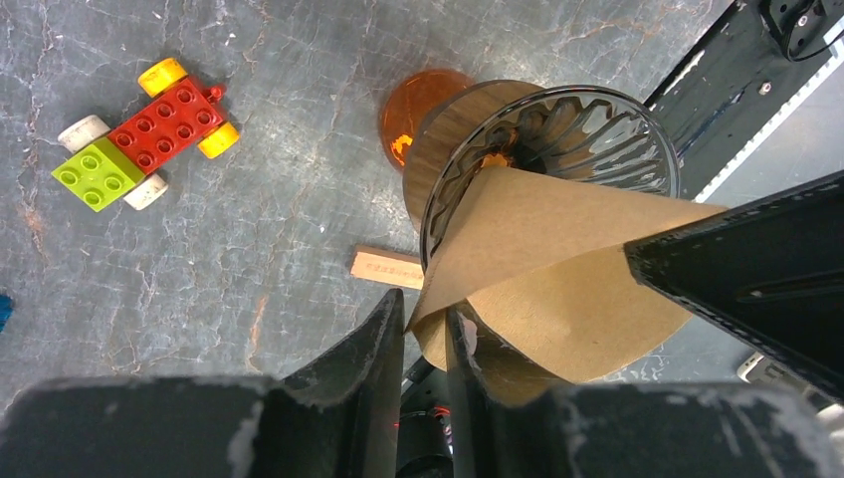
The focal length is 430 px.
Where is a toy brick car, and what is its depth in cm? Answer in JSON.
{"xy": [118, 156], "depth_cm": 26.6}
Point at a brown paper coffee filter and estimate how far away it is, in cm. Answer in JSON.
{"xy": [528, 259], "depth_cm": 13.4}
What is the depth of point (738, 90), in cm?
38.6
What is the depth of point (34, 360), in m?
0.350
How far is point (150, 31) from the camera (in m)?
0.271
